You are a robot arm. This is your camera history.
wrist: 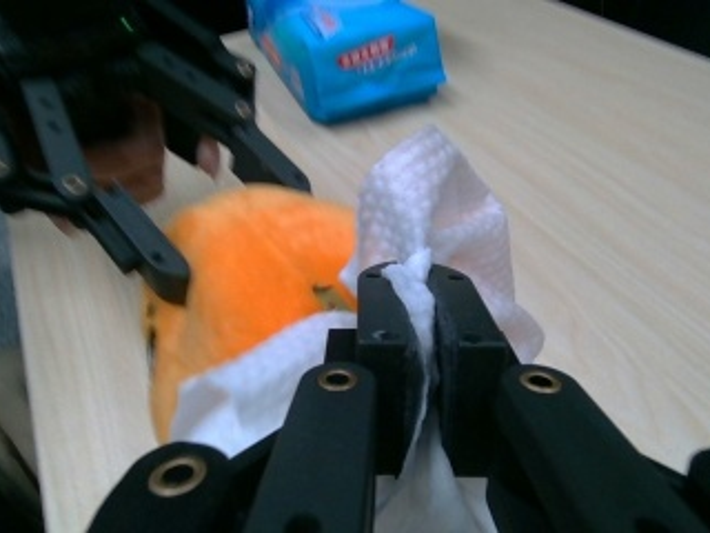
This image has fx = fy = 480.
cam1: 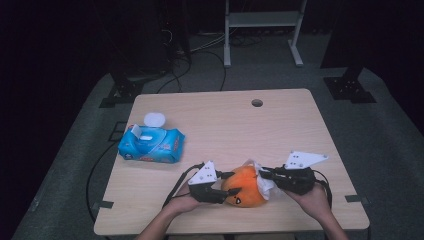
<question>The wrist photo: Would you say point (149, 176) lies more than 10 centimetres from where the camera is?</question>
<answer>Yes.</answer>
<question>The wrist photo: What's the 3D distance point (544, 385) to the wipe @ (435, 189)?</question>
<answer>6.9 centimetres.</answer>
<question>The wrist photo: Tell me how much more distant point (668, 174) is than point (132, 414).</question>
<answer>11.1 centimetres.</answer>
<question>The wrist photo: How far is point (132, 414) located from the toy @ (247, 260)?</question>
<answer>13.5 centimetres.</answer>
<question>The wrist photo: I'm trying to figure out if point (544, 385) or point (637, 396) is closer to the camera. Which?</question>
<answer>Point (544, 385).</answer>
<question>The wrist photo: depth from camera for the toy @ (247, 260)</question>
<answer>13.0 centimetres.</answer>
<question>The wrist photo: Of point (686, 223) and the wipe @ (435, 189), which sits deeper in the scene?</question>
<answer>Point (686, 223).</answer>
